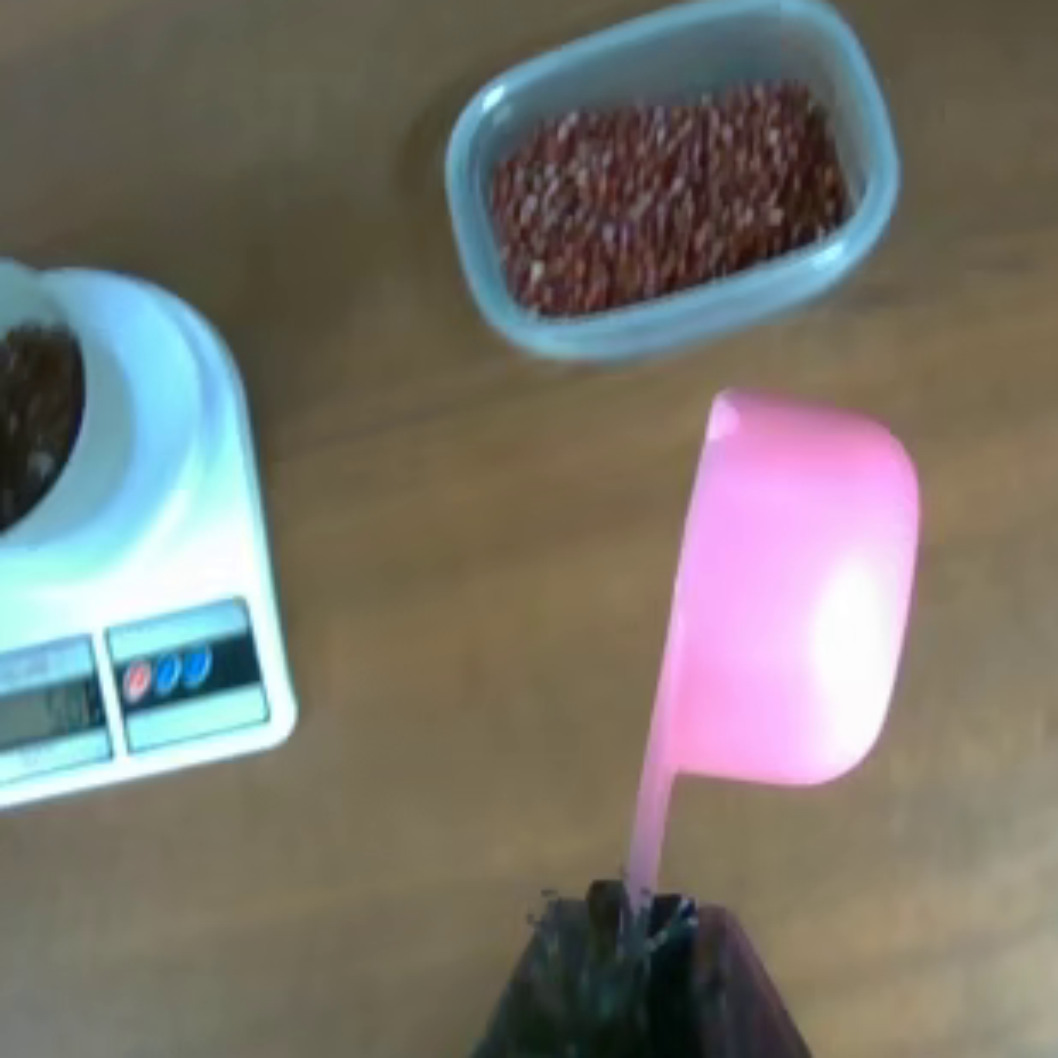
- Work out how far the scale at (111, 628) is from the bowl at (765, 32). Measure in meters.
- Approximately 0.361 meters.
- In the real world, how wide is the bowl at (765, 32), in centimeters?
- Approximately 16.3 centimeters.
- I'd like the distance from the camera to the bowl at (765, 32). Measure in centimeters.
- Approximately 41.9 centimeters.
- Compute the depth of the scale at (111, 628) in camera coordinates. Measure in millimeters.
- 472 millimeters.
